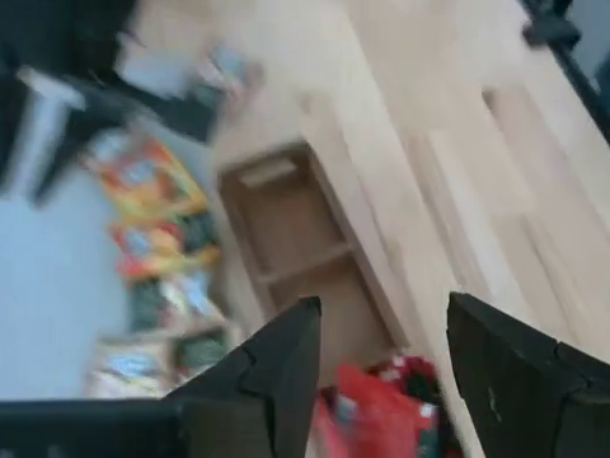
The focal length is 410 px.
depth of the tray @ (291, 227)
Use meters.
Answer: I'd say 0.327 m.
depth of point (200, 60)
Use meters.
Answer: I'd say 0.391 m.
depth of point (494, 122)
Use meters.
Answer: I'd say 0.352 m.
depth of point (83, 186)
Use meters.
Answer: I'd say 0.352 m.
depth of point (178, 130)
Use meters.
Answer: I'd say 0.258 m.
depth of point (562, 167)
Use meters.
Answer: I'd say 0.333 m.
